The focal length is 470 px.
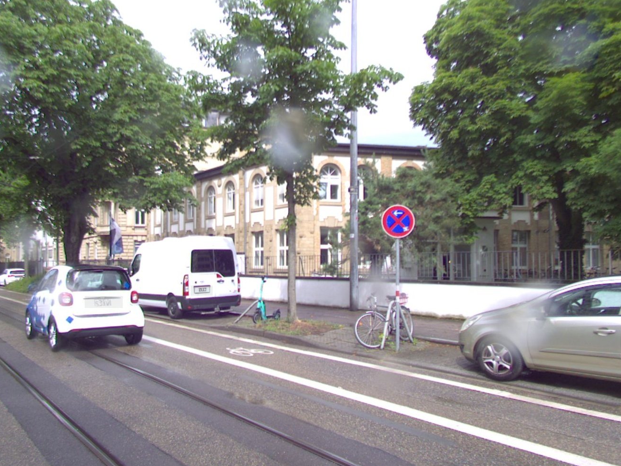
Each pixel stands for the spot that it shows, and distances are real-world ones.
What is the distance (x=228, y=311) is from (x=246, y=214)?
50.9ft

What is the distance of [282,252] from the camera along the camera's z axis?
28.2 m

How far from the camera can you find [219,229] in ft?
106

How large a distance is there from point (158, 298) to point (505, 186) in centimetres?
1655

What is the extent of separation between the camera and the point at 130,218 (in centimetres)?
4897

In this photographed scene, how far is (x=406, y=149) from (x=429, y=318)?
16227 mm

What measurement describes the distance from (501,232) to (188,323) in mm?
21870

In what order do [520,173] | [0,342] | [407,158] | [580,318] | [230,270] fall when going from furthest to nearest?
[407,158] → [520,173] → [230,270] → [0,342] → [580,318]

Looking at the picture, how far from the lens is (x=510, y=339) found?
265 inches

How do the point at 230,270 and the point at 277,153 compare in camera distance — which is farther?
the point at 230,270

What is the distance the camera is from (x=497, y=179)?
20.1 m

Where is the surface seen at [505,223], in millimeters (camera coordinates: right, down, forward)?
(11324, -504, 29462)

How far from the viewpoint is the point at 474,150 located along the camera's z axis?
79.7ft

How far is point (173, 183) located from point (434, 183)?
36.6ft

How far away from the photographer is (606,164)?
1665 centimetres

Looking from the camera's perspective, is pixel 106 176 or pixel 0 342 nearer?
pixel 0 342

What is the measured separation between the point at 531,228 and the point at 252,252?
55.1 feet

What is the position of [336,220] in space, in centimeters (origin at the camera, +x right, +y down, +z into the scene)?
(136, -66, 2662)

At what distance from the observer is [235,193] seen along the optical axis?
31112 millimetres

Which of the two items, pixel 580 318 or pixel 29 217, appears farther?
pixel 29 217

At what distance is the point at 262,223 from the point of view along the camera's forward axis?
28.9 metres

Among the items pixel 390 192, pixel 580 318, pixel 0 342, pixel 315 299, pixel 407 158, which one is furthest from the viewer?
pixel 407 158

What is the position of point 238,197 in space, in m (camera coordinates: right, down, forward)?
(-4.77, -2.28, 30.84)
